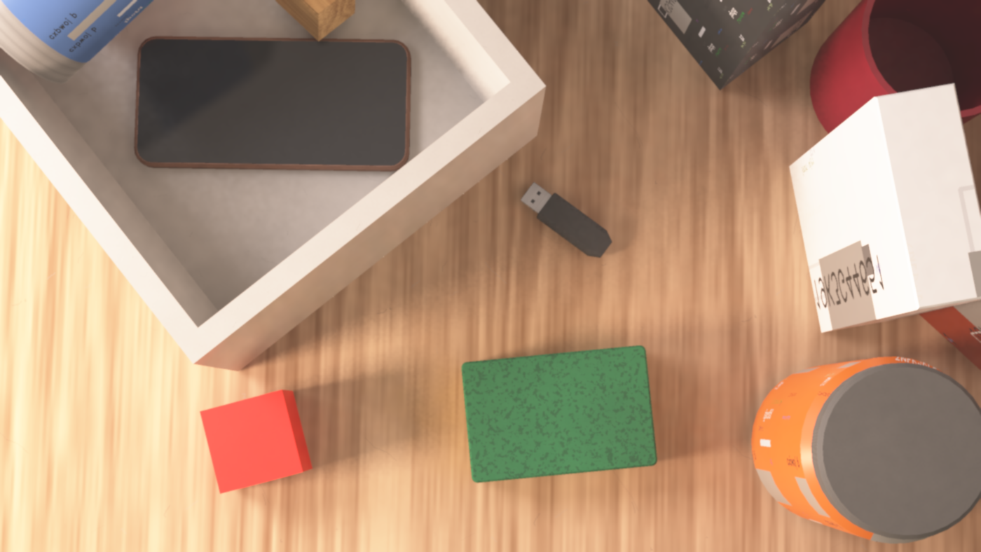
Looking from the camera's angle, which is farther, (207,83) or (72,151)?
(207,83)

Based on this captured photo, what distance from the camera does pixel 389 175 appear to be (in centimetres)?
78.3

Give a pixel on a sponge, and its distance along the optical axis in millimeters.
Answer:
[558,414], 739 millimeters

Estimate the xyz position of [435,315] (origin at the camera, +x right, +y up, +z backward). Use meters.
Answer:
(-0.029, -0.021, -0.779)

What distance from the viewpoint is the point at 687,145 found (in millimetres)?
788

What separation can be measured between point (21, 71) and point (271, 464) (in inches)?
9.30

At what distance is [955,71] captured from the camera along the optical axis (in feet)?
2.567

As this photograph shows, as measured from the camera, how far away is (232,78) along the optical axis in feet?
2.556

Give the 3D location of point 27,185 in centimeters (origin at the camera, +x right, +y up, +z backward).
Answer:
(-24.4, 4.8, -78.5)

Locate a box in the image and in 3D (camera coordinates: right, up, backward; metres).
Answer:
(890,211), at (0.166, 0.027, -0.618)

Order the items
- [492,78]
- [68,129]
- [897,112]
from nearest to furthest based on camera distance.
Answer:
[897,112]
[492,78]
[68,129]

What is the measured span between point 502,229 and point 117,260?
21.2cm

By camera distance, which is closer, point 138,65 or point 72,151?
point 72,151

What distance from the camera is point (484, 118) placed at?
667mm

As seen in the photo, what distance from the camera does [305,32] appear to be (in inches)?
31.10

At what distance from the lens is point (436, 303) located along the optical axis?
0.780m

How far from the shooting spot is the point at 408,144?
2.550ft

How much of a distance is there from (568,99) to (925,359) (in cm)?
23.2

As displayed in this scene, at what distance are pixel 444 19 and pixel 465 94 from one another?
3.29 inches
